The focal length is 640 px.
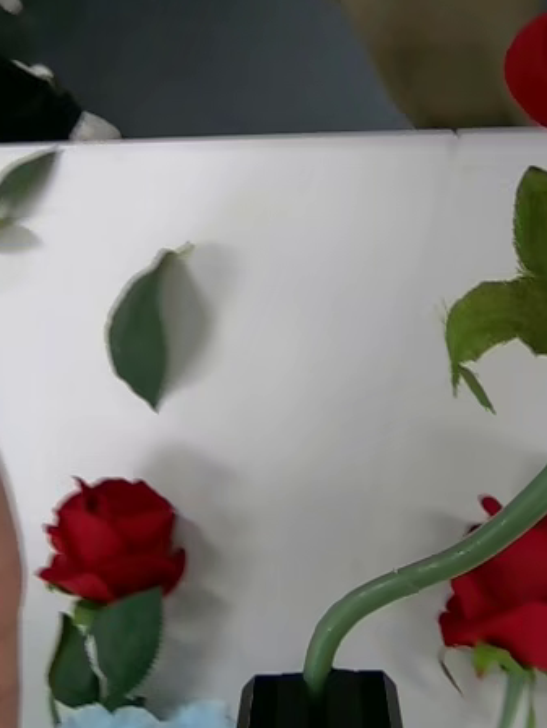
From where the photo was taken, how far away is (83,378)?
455 millimetres

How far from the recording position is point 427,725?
0.295 meters

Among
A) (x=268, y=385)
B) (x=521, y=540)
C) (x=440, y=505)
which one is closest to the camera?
(x=521, y=540)

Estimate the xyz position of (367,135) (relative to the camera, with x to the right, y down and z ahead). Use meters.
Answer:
(0.060, -0.145, 0.403)

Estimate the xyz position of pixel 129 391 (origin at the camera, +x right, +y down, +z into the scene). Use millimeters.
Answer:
(-96, 19, 434)

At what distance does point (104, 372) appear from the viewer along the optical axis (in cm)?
44.8

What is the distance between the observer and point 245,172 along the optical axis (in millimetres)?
439

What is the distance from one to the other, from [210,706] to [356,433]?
0.156m

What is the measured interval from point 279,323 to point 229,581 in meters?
0.155

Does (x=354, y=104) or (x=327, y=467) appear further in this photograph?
(x=354, y=104)

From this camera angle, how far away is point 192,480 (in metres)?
0.391

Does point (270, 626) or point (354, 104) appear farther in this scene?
point (354, 104)

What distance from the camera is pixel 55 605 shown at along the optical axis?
41.2cm

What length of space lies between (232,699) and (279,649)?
0.127 ft

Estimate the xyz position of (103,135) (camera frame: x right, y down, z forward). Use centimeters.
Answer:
(-40.9, -55.1, 156.3)

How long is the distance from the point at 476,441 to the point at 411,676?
120 millimetres

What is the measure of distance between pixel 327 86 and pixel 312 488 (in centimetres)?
118.8

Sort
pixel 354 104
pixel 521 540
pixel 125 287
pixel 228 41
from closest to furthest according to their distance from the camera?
pixel 521 540 < pixel 125 287 < pixel 354 104 < pixel 228 41

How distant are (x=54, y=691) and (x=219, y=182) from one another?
0.335 meters

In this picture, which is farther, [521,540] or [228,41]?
[228,41]

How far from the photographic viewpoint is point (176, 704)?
0.356m

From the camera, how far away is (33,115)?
148.3 cm

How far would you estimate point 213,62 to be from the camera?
59.72 inches
